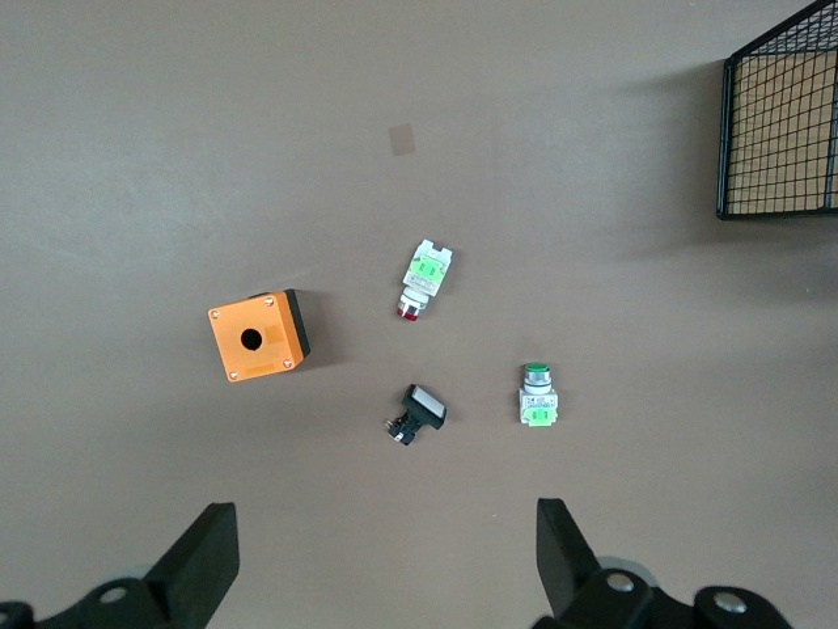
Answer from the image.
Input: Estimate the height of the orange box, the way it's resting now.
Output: 6.3 centimetres
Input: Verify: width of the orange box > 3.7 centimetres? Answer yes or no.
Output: yes
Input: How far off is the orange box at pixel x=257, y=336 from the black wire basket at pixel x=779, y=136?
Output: 55.6 centimetres
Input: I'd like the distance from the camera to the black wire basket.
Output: 49.7 centimetres
